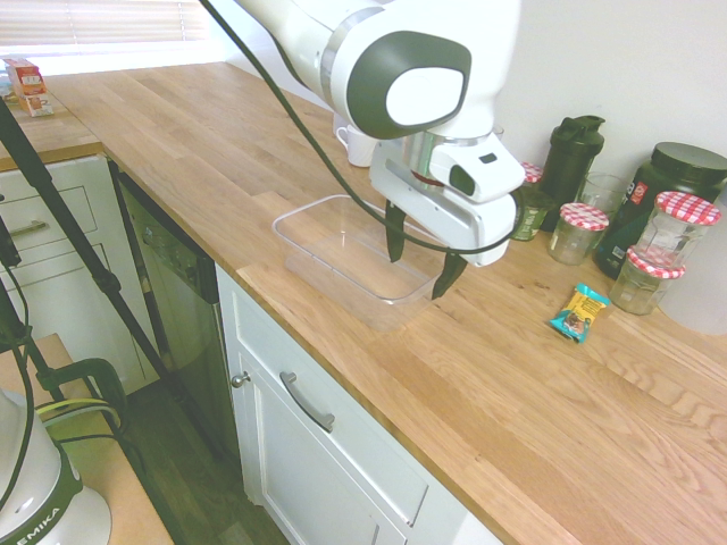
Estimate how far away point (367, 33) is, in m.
0.33
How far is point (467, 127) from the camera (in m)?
0.41
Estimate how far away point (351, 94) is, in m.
0.34
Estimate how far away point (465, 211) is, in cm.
45.4
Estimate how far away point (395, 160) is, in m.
0.51
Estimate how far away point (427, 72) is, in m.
0.33
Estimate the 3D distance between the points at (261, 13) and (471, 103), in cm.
19.5
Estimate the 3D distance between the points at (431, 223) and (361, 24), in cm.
22.3
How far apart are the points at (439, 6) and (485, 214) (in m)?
0.18
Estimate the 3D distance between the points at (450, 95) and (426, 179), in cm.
11.8
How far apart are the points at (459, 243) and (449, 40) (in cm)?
20.2
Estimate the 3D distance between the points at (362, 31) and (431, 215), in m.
0.21
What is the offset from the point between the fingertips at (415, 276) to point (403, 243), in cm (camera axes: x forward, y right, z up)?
0.9, -1.4, 4.5
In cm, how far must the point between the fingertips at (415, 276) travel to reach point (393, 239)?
5.8
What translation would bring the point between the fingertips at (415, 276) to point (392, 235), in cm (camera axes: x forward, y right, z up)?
-0.9, -3.1, 5.4
